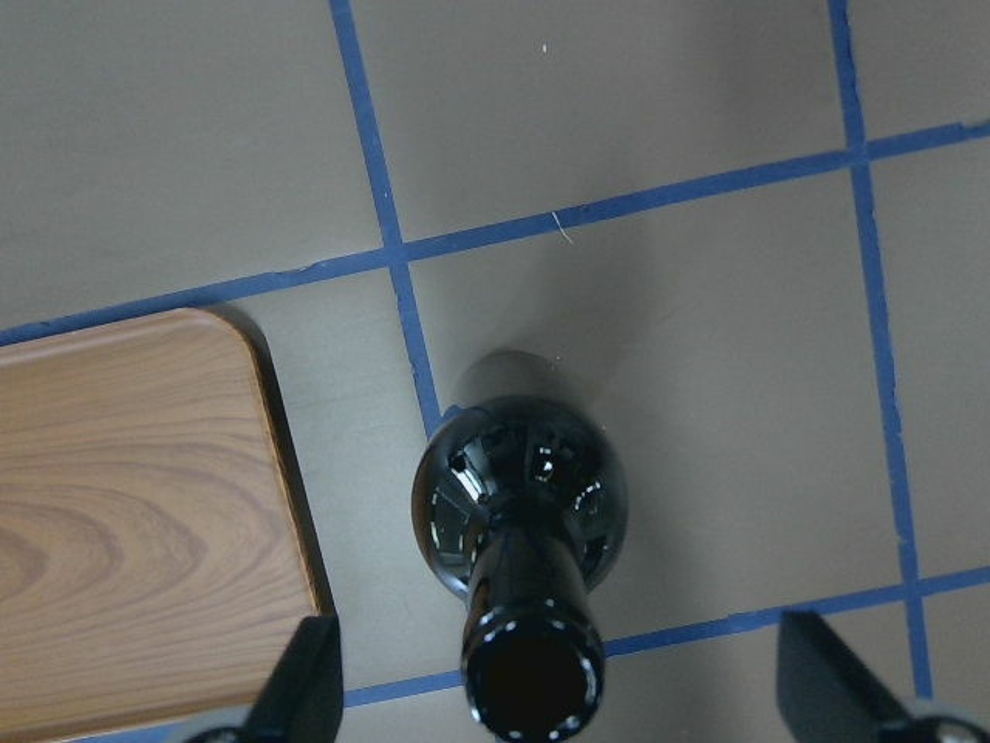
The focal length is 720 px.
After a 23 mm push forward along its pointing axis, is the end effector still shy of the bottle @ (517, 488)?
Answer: Yes.
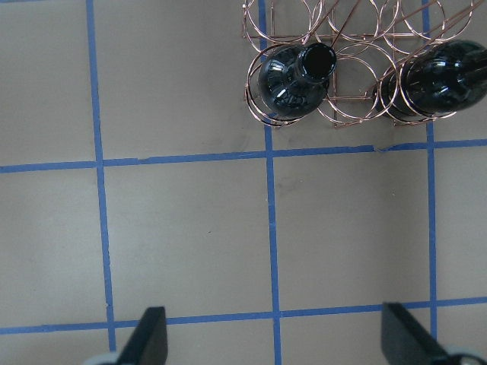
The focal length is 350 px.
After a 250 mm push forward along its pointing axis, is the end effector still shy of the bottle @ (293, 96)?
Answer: No.
